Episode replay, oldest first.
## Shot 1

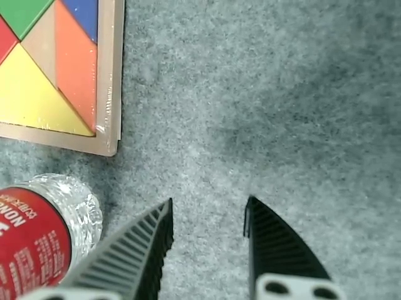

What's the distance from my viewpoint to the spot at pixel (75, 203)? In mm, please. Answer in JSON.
{"estimate_mm": 159}
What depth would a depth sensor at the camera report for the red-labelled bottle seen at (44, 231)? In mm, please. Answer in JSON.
{"estimate_mm": 132}
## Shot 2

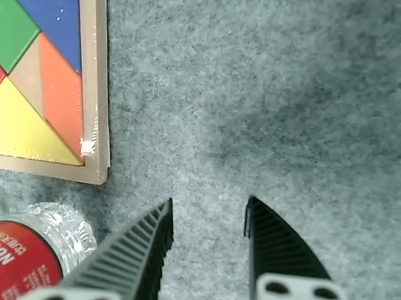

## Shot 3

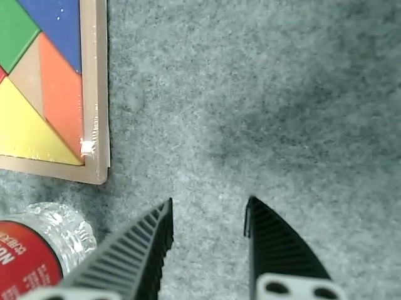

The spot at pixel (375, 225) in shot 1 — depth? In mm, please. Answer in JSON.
{"estimate_mm": 143}
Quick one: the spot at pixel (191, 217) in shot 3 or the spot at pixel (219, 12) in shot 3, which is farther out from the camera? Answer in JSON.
{"estimate": "spot at pixel (191, 217) in shot 3"}
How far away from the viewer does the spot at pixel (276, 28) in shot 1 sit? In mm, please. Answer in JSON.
{"estimate_mm": 135}
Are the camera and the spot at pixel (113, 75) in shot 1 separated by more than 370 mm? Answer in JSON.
{"estimate": false}
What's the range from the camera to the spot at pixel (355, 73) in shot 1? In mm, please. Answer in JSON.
{"estimate_mm": 131}
